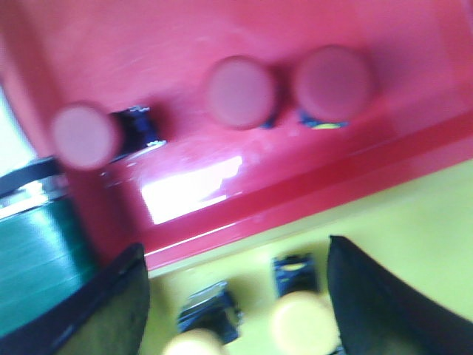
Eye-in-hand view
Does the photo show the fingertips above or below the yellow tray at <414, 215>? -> below
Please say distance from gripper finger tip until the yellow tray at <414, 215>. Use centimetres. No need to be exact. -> 19 centimetres
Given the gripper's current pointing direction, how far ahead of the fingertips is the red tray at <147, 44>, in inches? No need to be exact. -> 7 inches
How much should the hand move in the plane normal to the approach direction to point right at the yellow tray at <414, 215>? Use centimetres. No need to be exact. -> right by 12 centimetres, then down by 5 centimetres
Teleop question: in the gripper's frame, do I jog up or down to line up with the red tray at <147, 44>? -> up
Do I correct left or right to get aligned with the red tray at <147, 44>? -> left
